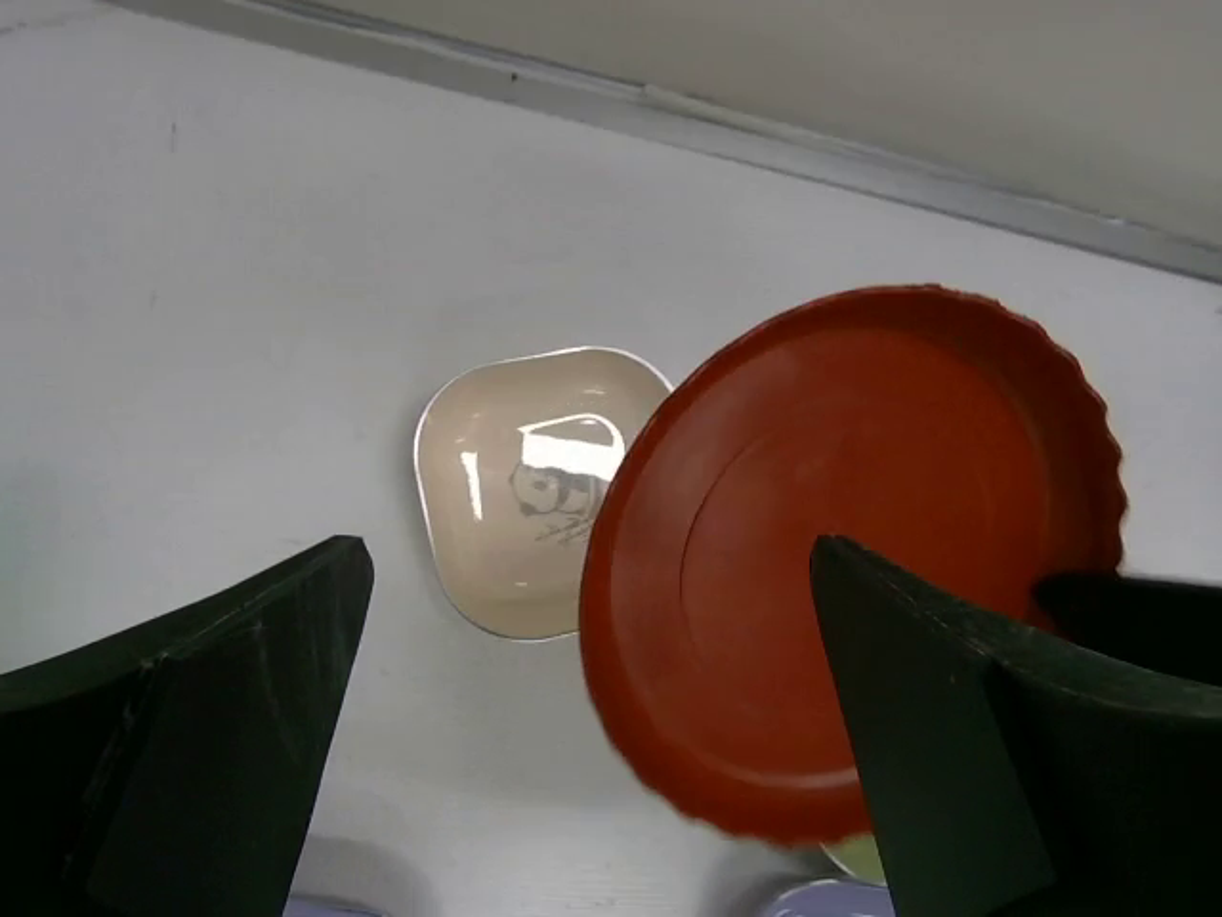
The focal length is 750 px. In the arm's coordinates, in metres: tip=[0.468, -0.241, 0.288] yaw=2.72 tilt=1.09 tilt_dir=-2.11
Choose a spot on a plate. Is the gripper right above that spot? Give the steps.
Plate: at (913, 421)
Where the gripper would land: (496, 589)
Gap right in the image ≈ 0.109 m
Gap up in the image ≈ 0.043 m
Image right, in the arm's axes = (cos(yaw), sin(yaw)) = (cos(2.72), sin(2.72)) = (-0.912, 0.409)
Image up, in the arm's axes = (-sin(yaw), cos(yaw)) = (-0.409, -0.912)
Move = gap right * image right + gap up * image up = 0.109 * (-0.912, 0.409) + 0.043 * (-0.409, -0.912) = (-0.117, 0.005) m
Goal = tip + move = (0.468, -0.241) + (-0.117, 0.005) = (0.351, -0.236) m
Length of the move = sqrt((-0.117)^2 + 0.005^2) = 0.117 m
Lined up (within 0.02 m)? 0.117 >= 0.02, so no
